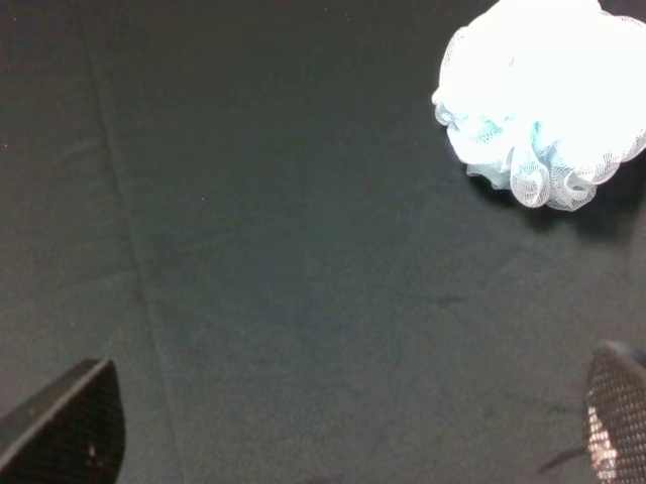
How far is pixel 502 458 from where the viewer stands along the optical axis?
33.4 cm

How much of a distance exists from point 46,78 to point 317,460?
1.146ft

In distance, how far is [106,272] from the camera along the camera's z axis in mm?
389

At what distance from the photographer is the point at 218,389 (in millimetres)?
351

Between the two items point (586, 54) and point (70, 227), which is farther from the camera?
point (70, 227)

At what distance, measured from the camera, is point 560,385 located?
1.161 ft

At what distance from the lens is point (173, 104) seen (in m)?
0.462

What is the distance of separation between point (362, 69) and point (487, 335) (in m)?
0.232

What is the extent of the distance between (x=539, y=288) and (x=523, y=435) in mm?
92

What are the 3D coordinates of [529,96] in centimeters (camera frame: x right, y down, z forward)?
(11.8, -8.2, 35.4)

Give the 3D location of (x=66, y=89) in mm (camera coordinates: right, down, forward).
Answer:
(-194, -113, 468)

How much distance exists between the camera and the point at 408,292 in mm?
383

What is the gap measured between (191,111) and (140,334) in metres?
0.177

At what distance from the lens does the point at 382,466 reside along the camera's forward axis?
33.1 centimetres

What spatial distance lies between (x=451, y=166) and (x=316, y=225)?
10.7 cm

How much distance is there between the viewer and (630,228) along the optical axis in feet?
1.337

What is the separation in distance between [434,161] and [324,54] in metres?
0.132

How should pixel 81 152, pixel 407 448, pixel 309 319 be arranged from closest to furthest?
pixel 407 448
pixel 309 319
pixel 81 152

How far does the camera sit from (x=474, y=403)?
1.143ft

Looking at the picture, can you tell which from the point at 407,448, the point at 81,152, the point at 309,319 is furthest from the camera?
the point at 81,152

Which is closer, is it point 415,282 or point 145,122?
point 415,282

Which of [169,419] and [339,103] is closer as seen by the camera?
[169,419]

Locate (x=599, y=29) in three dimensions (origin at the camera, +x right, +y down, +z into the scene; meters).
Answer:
(0.162, -0.123, 0.364)
